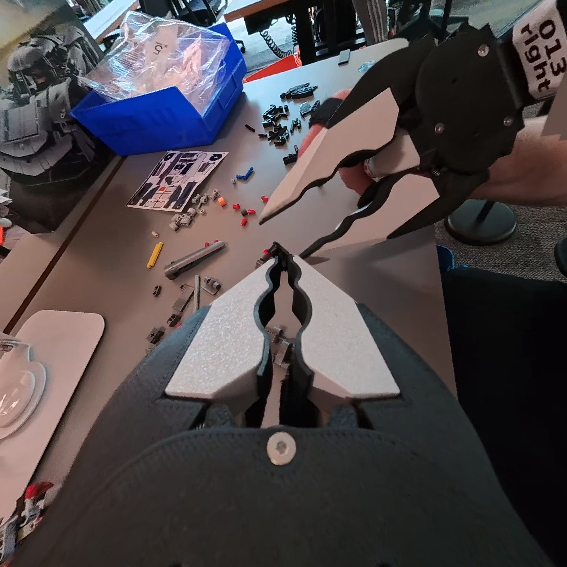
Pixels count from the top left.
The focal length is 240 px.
| the point at (301, 270)/the grey counter at (362, 285) farther from lens | the grey counter at (362, 285) |
| the grey counter at (362, 285) distance from the grey beam at (193, 259) | 20.9 cm |
| estimated depth of the blue plastic bin at (159, 119) | 42.4 cm |
| measured depth of the grey beam at (193, 259) | 30.7 cm |
